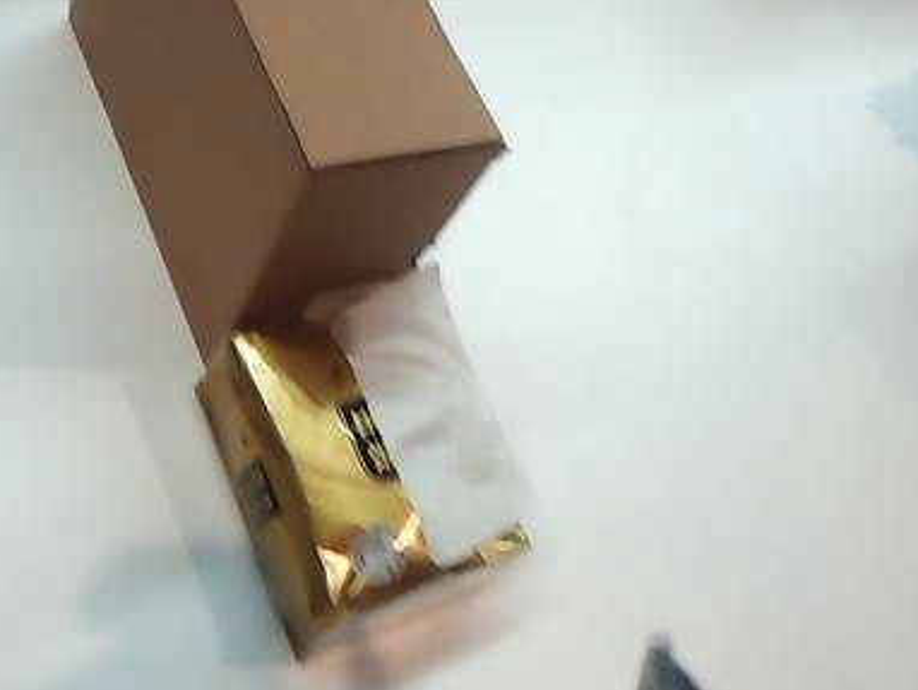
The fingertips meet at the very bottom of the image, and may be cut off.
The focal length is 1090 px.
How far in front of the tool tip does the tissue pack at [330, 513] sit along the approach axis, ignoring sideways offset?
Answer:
Looks like 27.6 cm.
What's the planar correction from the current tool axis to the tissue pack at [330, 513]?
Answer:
Go 1.6 cm left and 23.3 cm down.
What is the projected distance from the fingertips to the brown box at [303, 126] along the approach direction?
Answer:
31.0 cm or so.
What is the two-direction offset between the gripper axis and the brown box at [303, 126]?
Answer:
Go 2.4 cm left and 7.6 cm down.
